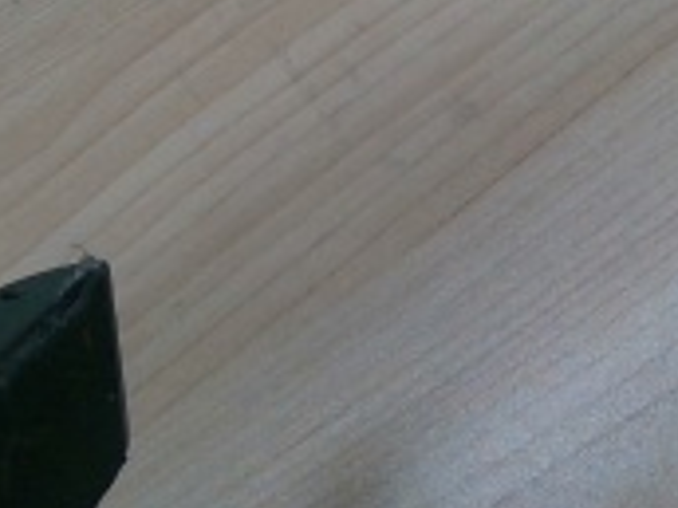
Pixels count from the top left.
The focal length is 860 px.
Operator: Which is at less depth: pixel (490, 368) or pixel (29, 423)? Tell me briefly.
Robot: Closer: pixel (29, 423)
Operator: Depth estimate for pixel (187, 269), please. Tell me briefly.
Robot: 6.4 inches or so.
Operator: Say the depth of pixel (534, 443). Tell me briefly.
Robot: Close to 5.1 inches.
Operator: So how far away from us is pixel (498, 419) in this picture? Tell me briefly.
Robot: About 5.3 inches.
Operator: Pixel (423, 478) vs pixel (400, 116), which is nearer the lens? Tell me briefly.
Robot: Going with pixel (423, 478).
